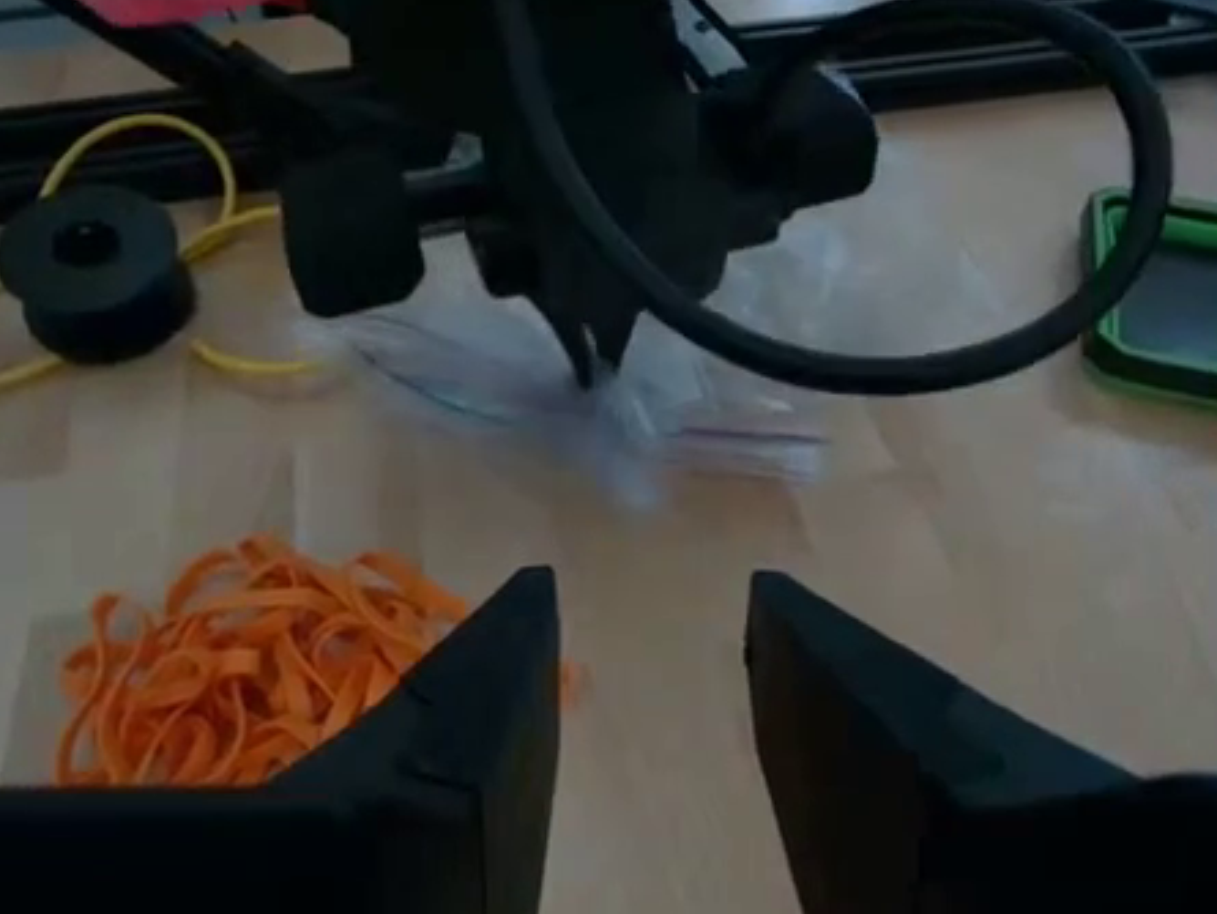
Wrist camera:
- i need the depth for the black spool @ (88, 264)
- The depth is 0.349 m.
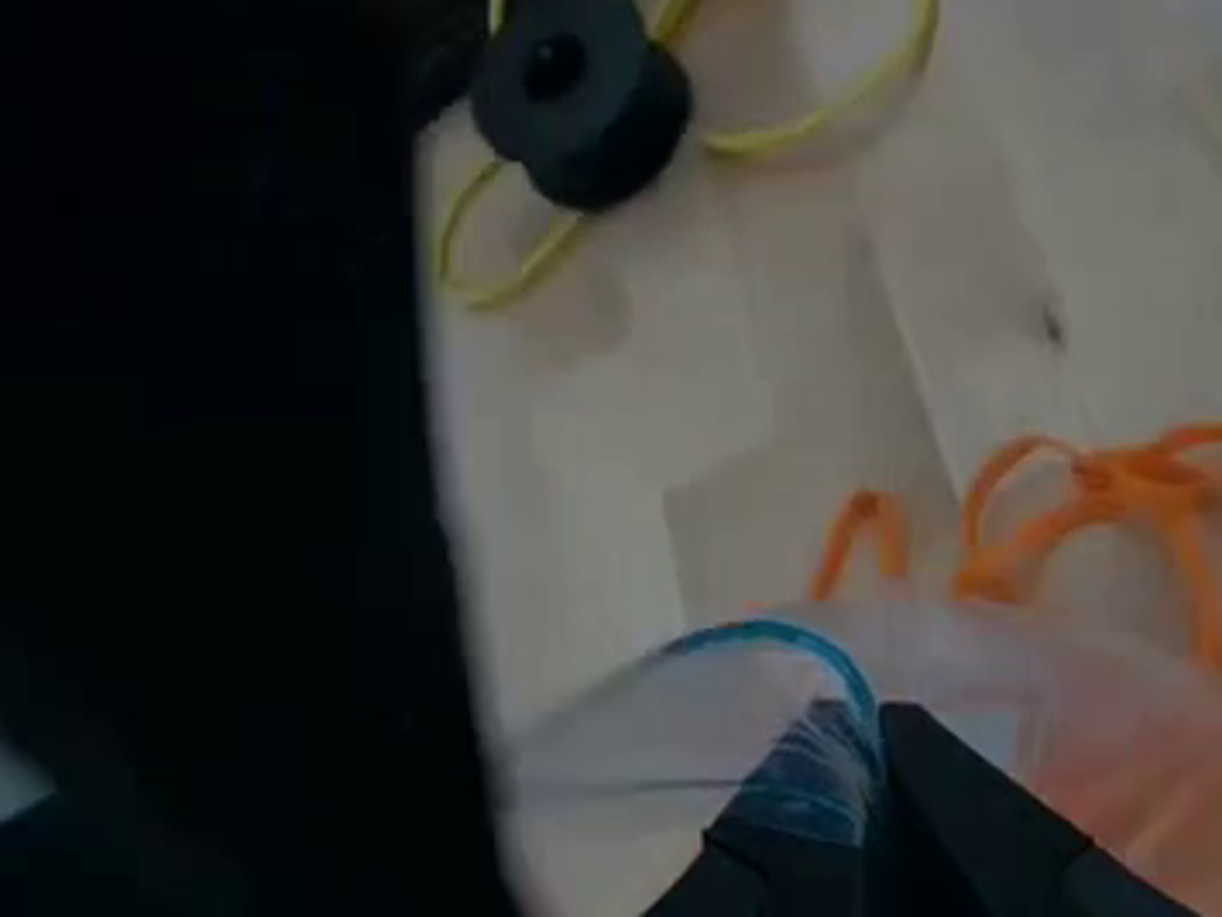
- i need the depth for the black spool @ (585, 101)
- The depth is 0.362 m.
